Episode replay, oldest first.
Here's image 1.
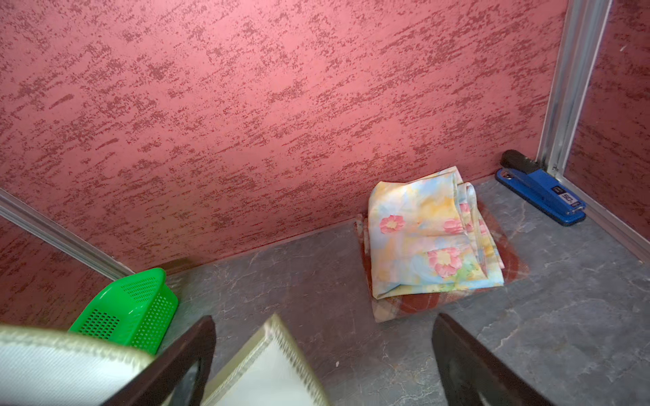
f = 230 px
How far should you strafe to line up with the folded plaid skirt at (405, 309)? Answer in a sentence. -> For the fingers to line up with the folded plaid skirt at (405, 309), the hand should shift 138 mm to the right.
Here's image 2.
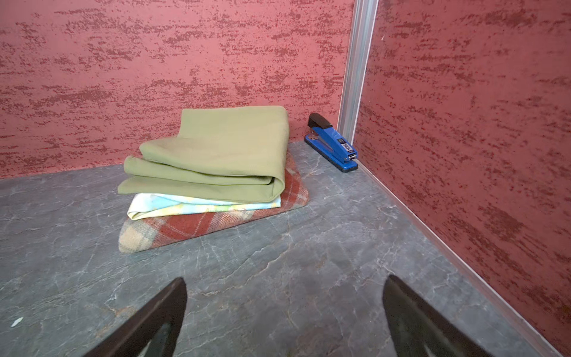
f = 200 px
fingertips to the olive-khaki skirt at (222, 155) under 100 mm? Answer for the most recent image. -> no
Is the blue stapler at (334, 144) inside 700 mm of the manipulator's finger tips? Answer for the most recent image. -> yes
